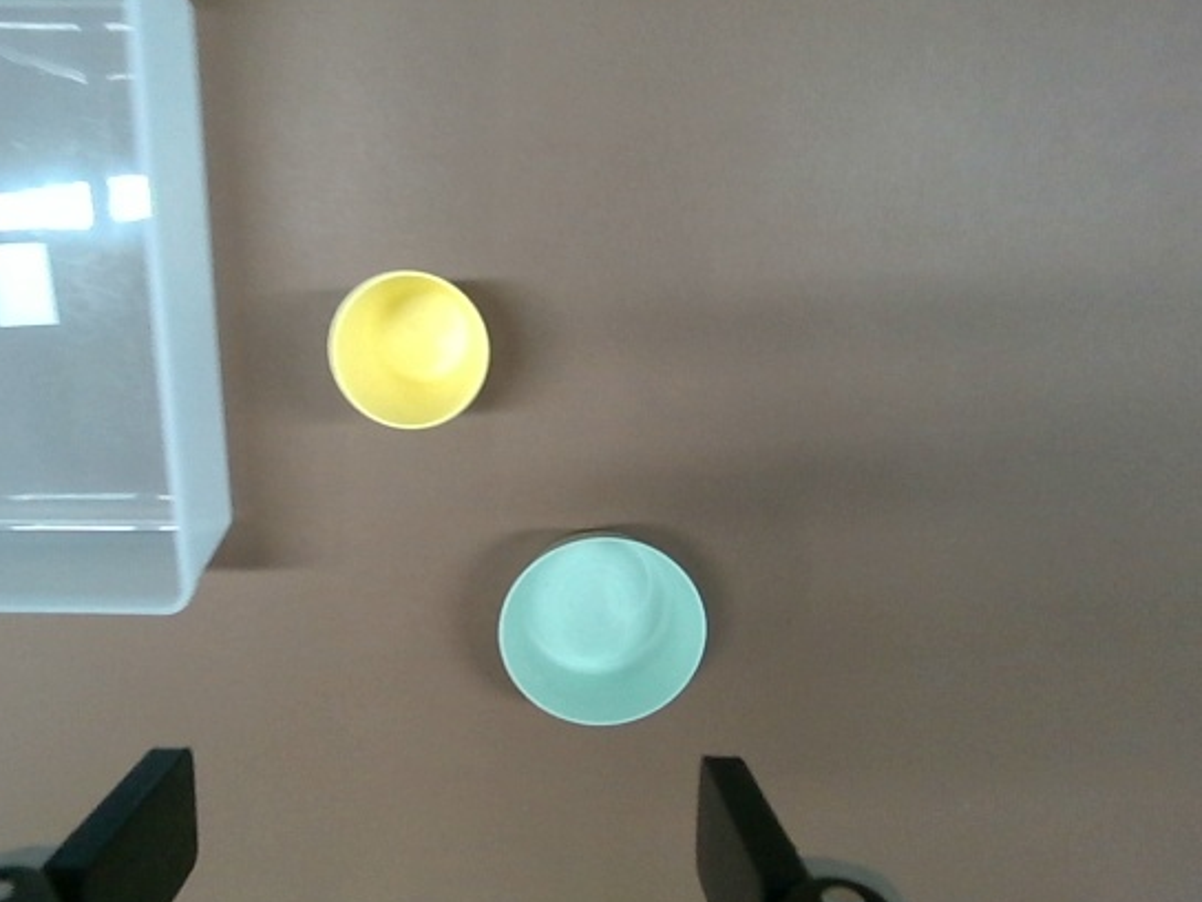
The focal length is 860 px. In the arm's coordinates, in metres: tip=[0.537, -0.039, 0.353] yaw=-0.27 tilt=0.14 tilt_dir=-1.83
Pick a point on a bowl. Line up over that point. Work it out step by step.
Bowl: at (599, 631)
Where the gripper would land: (483, 451)
Offset right in the image ≈ 0.070 m
Offset up in the image ≈ -0.119 m
Image right, in the arm's axes = (cos(yaw), sin(yaw)) = (cos(-0.27), sin(-0.27)) = (0.964, -0.267)
Image up, in the arm's axes = (-sin(yaw), cos(yaw)) = (0.267, 0.964)
Move = offset right × image right + offset up × image up = 0.070 × (0.964, -0.267) + (-0.119) × (0.267, 0.964) = (0.036, -0.133) m
Target = tip + move = (0.537, -0.039) + (0.036, -0.133) = (0.573, -0.172) m
Length of the move = √(0.036² + (-0.133)²) = 0.138 m
Lined up to begin with (within 0.02 m)? 0.138 ≥ 0.02, so no
